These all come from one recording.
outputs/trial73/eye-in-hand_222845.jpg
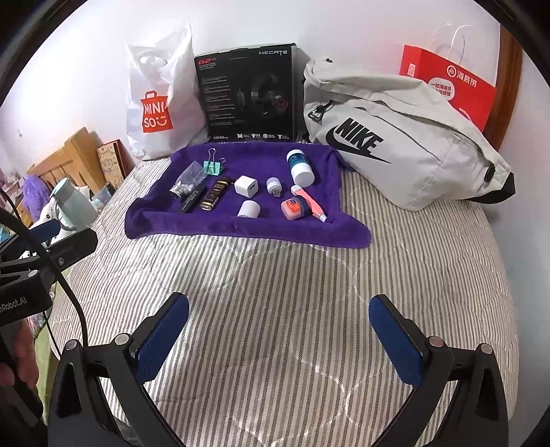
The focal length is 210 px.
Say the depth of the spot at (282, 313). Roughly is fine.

241 millimetres.

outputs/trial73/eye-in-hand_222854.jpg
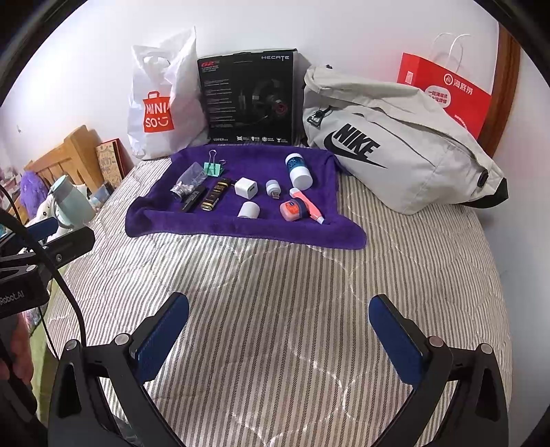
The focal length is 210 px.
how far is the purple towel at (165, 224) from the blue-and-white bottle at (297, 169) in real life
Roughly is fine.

245 millimetres.

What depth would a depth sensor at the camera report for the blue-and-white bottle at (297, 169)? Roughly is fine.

358 millimetres.

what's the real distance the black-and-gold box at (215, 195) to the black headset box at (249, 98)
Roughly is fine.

237 millimetres.

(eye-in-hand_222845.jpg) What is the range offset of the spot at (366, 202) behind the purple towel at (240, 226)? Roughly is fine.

53 millimetres.

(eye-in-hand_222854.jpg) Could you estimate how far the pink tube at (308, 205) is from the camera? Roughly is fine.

331 millimetres.

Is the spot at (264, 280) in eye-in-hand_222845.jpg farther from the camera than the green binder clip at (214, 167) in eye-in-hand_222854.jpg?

Nope.

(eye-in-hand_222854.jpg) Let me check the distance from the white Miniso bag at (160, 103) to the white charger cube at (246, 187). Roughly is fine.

293 millimetres.

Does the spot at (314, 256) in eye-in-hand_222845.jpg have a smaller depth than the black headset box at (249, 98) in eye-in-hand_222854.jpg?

Yep.

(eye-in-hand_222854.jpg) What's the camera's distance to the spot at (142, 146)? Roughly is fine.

437 millimetres.

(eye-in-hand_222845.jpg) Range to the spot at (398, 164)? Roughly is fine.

282 millimetres.

